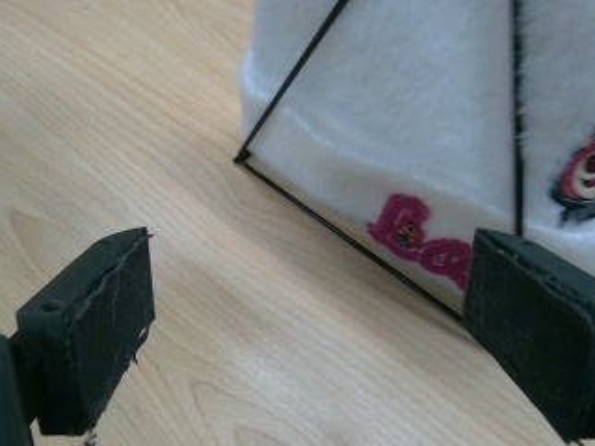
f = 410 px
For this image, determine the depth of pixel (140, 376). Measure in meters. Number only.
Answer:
0.182
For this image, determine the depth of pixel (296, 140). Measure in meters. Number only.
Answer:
0.213
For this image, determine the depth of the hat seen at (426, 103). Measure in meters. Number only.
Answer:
0.164
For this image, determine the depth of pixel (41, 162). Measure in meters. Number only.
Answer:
0.255
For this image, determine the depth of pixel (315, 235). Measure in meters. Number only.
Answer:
0.235
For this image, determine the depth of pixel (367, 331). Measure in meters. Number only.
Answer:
0.203
